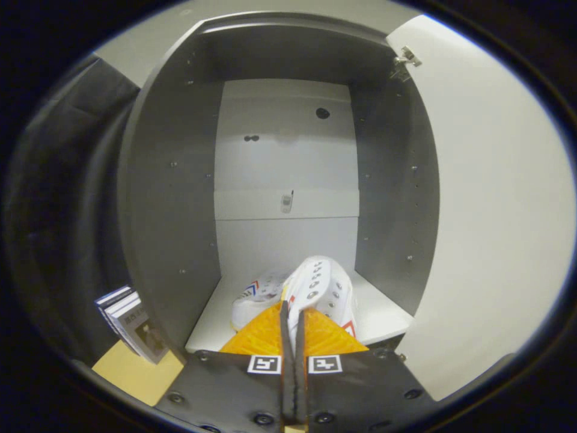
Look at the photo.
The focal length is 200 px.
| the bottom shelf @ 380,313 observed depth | 26.3 cm |
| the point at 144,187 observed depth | 16.5 cm |
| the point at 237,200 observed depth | 43.3 cm |
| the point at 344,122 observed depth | 45.4 cm |
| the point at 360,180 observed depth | 45.3 cm |
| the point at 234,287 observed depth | 38.2 cm |
